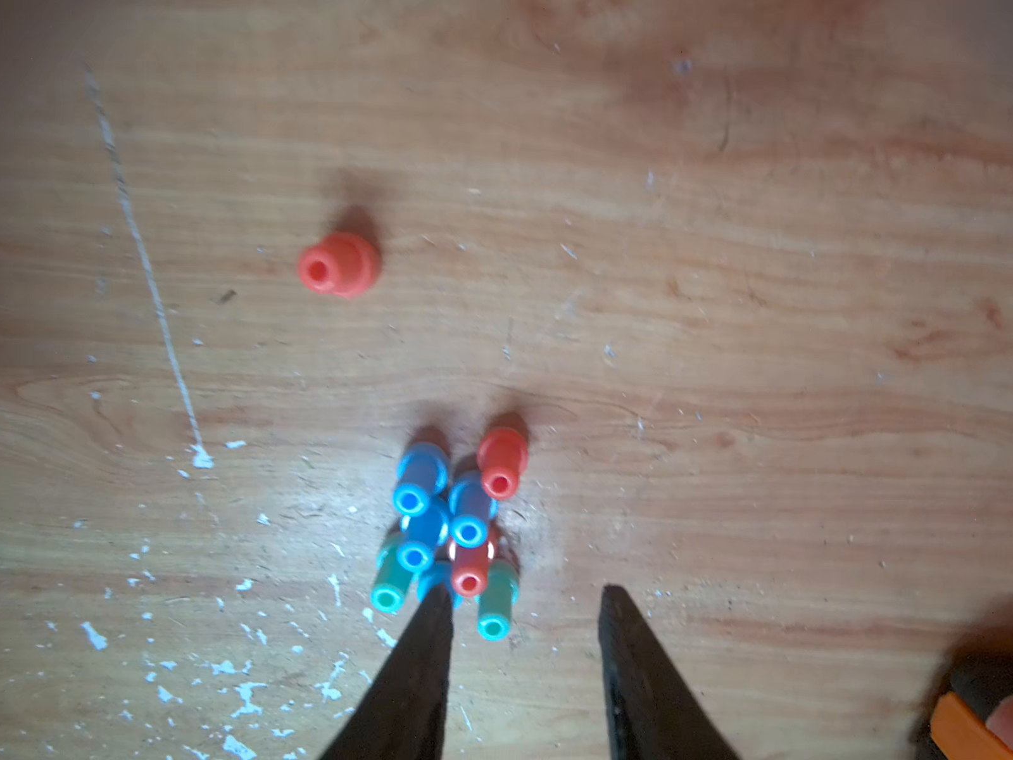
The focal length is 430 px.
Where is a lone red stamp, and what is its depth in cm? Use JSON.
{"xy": [340, 264], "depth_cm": 16.8}
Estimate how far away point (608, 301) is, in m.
0.209
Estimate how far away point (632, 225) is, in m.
0.200
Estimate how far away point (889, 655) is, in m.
0.267
